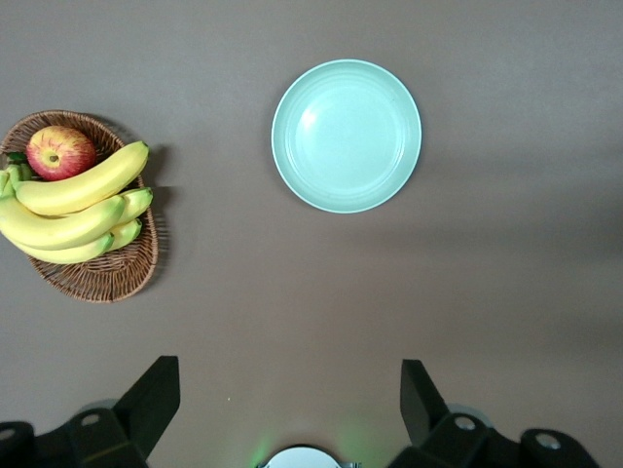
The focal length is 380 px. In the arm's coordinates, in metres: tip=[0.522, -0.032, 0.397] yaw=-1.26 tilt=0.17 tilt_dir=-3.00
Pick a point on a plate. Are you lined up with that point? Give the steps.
Plate: at (347, 126)
Spot straight below the gripper: (314, 211)
Offset right in the picture ≈ 0.047 m
Offset up in the picture ≈ 0.118 m
Picture right, in the arm's axes = (cos(yaw), sin(yaw)) = (cos(-1.26), sin(-1.26)) = (0.306, -0.952)
Picture up, in the arm's axes = (-sin(yaw), cos(yaw)) = (0.952, 0.306)
Move = offset right × picture right + offset up × picture up = 0.047 × (0.306, -0.952) + 0.118 × (0.952, 0.306) = (0.127, -0.009) m
New position = tip + move = (0.522, -0.032) + (0.127, -0.009) = (0.649, -0.041) m
Distance to move = √(0.127² + (-0.009)²) = 0.127 m
Lined up (within 0.02 m)? 0.127 ≥ 0.02, so no
